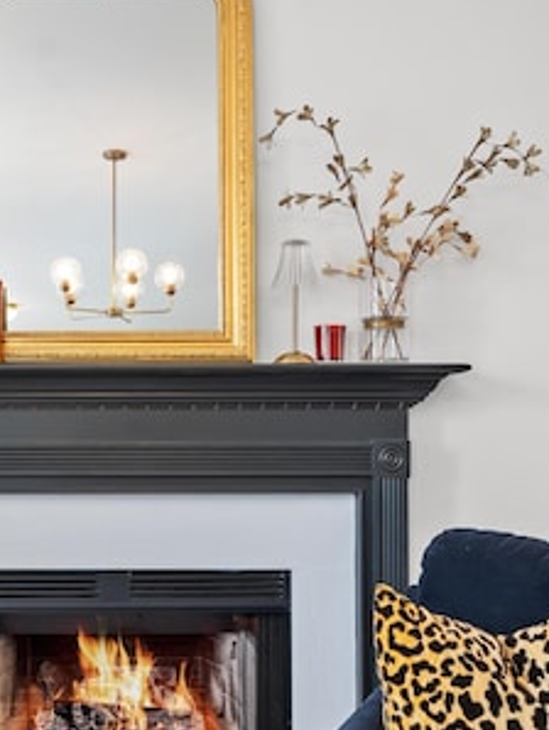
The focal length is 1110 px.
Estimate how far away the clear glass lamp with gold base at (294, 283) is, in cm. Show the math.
Opposite edges: (293, 238), (295, 364)
Physical size ≈ 30.4 cm
Apparent size = √((295 - 293)² + (364 - 238)²) = 126 px
Distance from the camera = focal length · physical size / apparent size = 1110 · 30.4 / 126 = 267.8 cm
